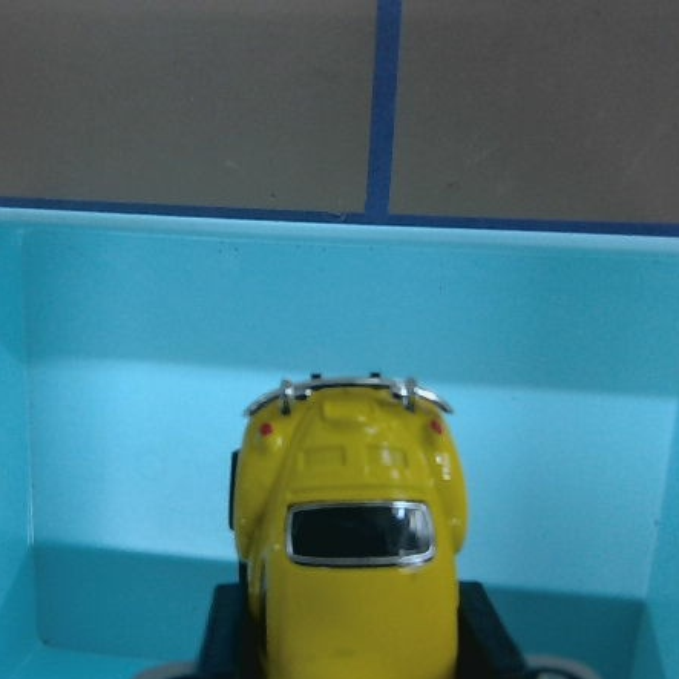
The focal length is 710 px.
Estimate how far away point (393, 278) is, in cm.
30.8
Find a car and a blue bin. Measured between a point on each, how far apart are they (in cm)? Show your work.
Car: at (350, 506), depth ≈ 12.5 cm
Blue bin: at (62, 367), depth ≈ 33.6 cm
Offset in the image plane ≈ 12.2 cm
Depth offset = 33.6 - 12.5 = 21.1 cm
Total distance = √(offset in the image plane² + depth offset²) = √(12.2² + 21.1²) = 24.4 cm
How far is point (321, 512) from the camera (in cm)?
12.5
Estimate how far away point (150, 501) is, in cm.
34.5
